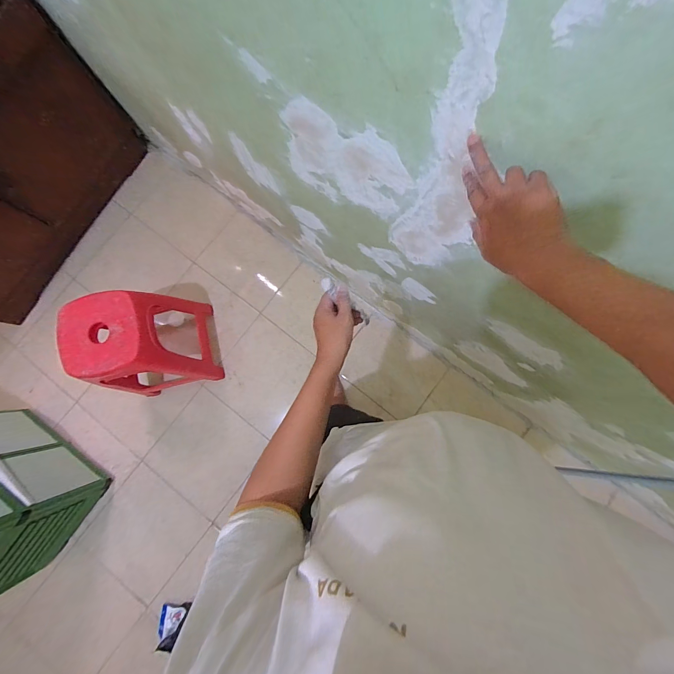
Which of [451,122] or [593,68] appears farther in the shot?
[451,122]

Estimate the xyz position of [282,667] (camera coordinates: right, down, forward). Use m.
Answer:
(-0.030, 0.184, 0.182)

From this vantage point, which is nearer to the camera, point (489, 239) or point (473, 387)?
point (489, 239)

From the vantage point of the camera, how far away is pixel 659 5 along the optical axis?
0.228 metres

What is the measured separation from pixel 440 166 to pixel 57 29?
1.520 meters

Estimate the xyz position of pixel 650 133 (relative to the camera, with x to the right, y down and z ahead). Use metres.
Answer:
(0.281, -0.183, 0.292)

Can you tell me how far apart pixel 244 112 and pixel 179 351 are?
1151 mm

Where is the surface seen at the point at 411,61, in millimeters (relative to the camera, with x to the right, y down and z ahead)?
(88, -322, 382)

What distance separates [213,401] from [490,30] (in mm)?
1469

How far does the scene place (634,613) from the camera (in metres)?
0.178

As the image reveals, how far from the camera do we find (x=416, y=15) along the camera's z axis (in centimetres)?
33.5

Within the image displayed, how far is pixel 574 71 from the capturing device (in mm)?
290

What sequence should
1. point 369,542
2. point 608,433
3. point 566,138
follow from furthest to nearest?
point 608,433, point 566,138, point 369,542

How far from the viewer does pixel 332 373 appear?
49.6 centimetres

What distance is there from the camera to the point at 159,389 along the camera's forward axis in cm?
143.7

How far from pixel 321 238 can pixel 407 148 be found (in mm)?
704

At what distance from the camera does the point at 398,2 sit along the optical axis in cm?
34.0

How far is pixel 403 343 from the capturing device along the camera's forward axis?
1.459 meters

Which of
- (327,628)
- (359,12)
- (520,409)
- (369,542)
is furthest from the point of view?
(520,409)

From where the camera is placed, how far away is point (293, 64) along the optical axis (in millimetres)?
519

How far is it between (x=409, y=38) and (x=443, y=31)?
0.048m

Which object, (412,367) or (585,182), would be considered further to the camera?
(412,367)

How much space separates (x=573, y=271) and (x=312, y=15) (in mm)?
457
